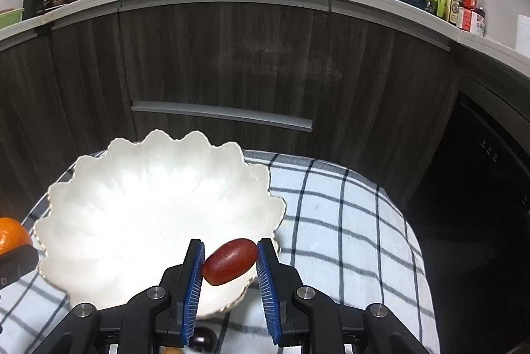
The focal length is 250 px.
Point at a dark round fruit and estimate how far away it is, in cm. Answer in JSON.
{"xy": [203, 338], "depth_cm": 18.9}
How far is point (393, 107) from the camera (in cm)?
55.5
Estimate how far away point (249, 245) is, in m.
0.11
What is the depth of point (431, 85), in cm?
47.3
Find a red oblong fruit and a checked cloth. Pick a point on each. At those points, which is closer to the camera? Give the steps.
Red oblong fruit: at (230, 261), depth ≈ 10.8 cm
Checked cloth: at (339, 232), depth ≈ 30.3 cm
Depths: 10.8 < 30.3
Closer to the camera: red oblong fruit
